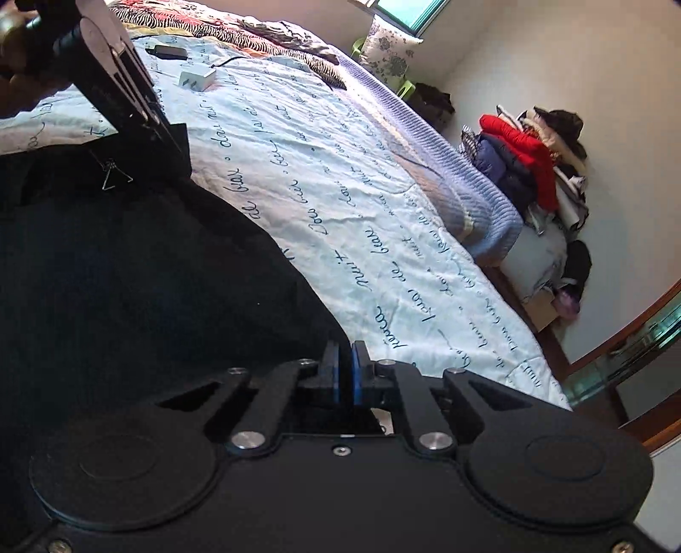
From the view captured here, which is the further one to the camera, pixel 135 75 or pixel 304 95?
pixel 304 95

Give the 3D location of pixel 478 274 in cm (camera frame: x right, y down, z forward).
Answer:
(19.4, -0.1, 42.5)

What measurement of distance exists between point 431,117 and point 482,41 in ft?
3.232

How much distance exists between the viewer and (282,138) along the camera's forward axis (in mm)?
360

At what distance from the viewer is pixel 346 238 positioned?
0.296m

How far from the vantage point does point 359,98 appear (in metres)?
1.024

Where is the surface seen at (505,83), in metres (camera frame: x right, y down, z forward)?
(1.357, -1.606, 2.038)

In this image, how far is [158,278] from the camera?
151mm

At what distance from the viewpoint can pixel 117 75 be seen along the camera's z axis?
10.9 centimetres

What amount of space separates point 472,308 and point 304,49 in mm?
1112

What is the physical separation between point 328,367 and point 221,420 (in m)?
0.043

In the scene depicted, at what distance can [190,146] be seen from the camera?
0.255 metres

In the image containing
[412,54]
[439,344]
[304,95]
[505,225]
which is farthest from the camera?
[412,54]

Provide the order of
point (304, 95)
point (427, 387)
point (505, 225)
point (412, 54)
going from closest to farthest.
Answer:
point (427, 387), point (304, 95), point (505, 225), point (412, 54)

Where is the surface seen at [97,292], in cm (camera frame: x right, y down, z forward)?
(-12.4, 0.9, 12.4)

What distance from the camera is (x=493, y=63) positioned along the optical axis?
81.76 inches

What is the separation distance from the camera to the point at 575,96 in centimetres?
162.5

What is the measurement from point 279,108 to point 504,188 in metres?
1.502

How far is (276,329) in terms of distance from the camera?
0.167 m

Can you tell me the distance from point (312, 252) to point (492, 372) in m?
0.218

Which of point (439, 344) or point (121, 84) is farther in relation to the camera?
point (439, 344)

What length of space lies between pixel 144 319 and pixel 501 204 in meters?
1.000

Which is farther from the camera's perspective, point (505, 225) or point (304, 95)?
point (505, 225)
